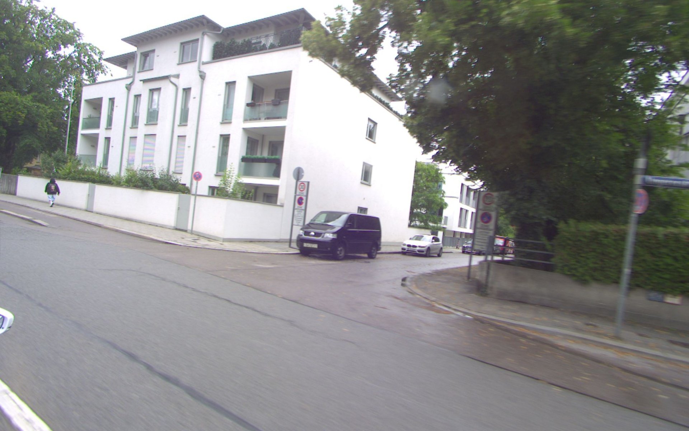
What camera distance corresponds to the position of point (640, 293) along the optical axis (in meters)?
7.63

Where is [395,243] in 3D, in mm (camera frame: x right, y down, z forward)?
(4091, 1422, 29106)

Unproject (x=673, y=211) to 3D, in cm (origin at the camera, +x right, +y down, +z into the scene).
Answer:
(764, -30, 825)

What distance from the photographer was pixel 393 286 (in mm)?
9573

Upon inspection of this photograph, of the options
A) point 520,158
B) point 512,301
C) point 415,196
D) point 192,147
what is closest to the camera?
point 512,301

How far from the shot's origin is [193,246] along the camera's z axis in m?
13.1

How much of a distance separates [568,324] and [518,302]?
5.92 feet

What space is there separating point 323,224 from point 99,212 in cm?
1420

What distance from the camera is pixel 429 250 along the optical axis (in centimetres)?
2262

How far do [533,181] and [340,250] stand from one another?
730 cm

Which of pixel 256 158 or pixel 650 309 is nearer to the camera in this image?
pixel 650 309

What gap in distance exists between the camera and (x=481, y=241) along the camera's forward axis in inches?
460

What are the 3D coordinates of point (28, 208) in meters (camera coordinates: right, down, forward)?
(-17.33, -0.89, 19.34)

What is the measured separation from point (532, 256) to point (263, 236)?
11306 millimetres

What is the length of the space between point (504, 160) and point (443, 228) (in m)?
30.0

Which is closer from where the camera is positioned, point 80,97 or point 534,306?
point 534,306

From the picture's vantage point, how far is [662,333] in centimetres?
698

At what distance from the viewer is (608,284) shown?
793cm

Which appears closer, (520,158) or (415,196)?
(520,158)

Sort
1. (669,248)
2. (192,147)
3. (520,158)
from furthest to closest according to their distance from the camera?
(192,147) > (520,158) > (669,248)

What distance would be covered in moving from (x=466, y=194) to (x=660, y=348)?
42.1 meters

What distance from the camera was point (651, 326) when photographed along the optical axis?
24.2 ft

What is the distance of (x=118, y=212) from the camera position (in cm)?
1892
